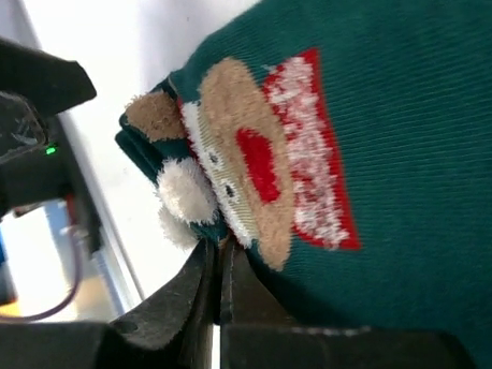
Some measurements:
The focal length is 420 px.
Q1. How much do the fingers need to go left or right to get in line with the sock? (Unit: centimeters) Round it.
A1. 3 right

